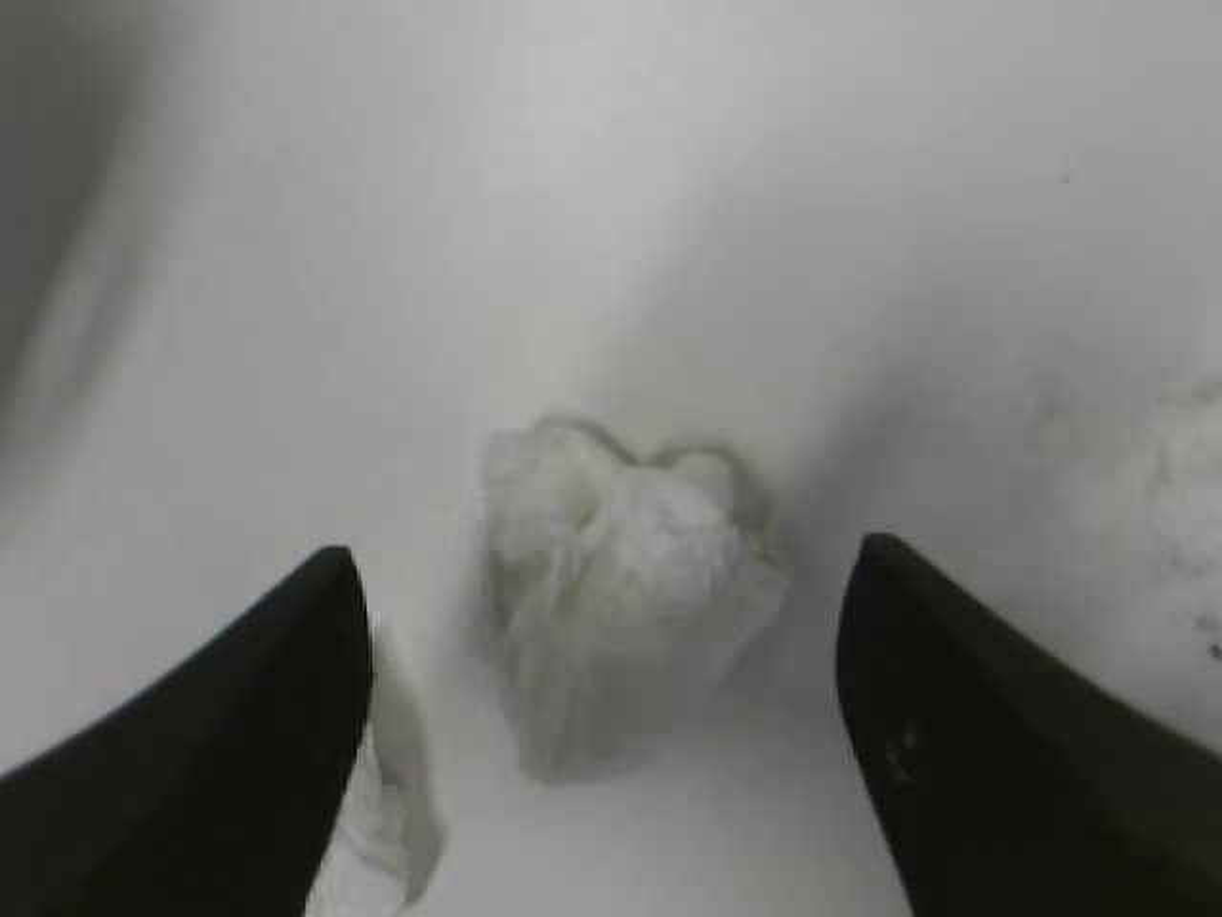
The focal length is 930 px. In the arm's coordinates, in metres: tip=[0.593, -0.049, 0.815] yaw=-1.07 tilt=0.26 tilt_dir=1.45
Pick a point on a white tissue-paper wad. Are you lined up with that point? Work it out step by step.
White tissue-paper wad: at (631, 583)
Spot straight below the gripper: (638, 540)
Offset right in the picture ≈ -0.001 m
Offset up in the picture ≈ -0.008 m
Picture right, in the arm's axes = (cos(yaw), sin(yaw)) = (cos(-1.07), sin(-1.07)) = (0.480, -0.877)
Picture up, in the arm's axes = (-sin(yaw), cos(yaw)) = (0.877, 0.480)
Move = offset right × picture right + offset up × picture up = -0.001 × (0.480, -0.877) + (-0.008) × (0.877, 0.480) = (-0.007, -0.003) m
Target = tip + move = (0.593, -0.049) + (-0.007, -0.003) = (0.586, -0.052) m
Distance to move = √((-0.007)² + (-0.003)²) = 0.008 m
Lined up (within 0.02 m)? 0.008 < 0.02, so yes
